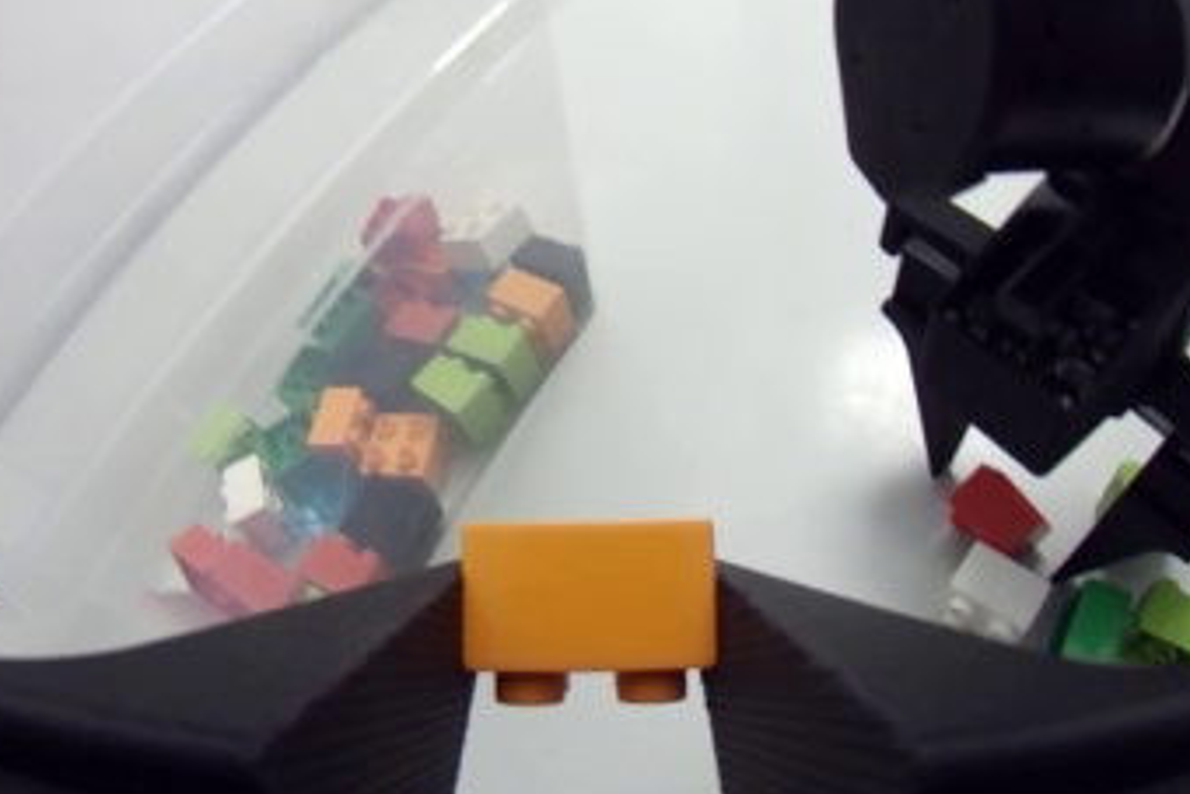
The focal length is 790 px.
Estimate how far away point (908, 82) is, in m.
0.136
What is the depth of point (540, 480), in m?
0.338
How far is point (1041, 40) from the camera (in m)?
0.111
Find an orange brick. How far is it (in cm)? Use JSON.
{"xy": [589, 585], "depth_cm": 9.3}
